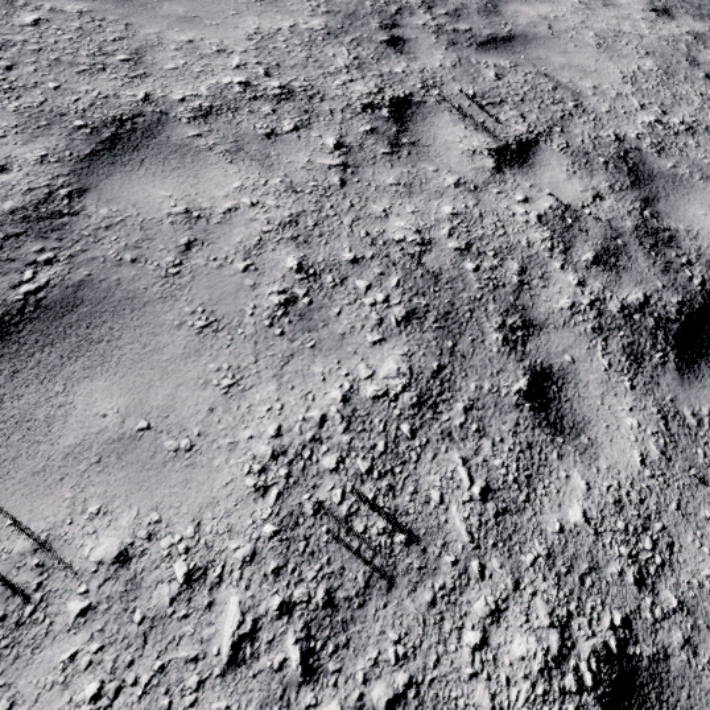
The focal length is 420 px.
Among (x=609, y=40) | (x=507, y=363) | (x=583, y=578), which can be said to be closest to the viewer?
(x=583, y=578)

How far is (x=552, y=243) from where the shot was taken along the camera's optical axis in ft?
9.60

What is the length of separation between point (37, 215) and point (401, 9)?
4707mm

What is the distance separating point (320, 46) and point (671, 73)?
434 centimetres

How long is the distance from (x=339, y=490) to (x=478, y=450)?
2.26 ft

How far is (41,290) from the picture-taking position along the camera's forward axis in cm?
214

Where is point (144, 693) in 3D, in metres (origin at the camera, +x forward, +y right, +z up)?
(1.37, -0.67, -1.08)

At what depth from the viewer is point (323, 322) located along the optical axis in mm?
2274

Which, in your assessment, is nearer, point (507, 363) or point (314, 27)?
point (507, 363)

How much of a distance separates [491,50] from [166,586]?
18.7ft

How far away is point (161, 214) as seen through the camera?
8.35 feet

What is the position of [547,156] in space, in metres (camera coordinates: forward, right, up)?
(3.57, 1.66, 1.71)

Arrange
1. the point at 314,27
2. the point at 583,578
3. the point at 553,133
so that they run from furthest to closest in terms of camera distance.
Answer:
the point at 314,27 > the point at 553,133 > the point at 583,578

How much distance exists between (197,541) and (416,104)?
149 inches

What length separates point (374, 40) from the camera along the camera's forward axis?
4.34m

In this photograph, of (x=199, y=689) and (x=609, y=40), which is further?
(x=609, y=40)

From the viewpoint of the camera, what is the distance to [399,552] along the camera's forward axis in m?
1.70

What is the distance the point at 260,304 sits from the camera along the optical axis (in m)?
2.28

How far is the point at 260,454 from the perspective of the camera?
1.84 metres

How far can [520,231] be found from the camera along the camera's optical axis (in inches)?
116

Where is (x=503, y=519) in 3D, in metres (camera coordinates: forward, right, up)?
(1.82, 0.65, -0.72)

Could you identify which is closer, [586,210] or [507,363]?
[507,363]

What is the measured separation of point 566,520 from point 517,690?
0.69 metres
